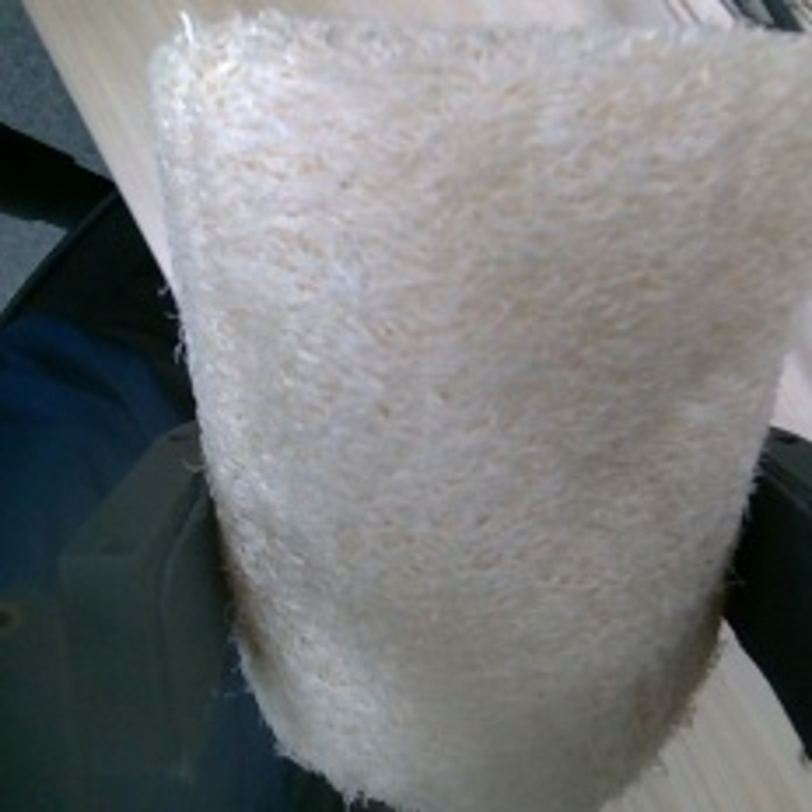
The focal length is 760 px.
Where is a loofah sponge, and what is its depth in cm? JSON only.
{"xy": [495, 215], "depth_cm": 5.2}
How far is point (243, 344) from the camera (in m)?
0.062
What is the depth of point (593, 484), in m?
0.064
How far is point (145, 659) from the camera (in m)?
0.068
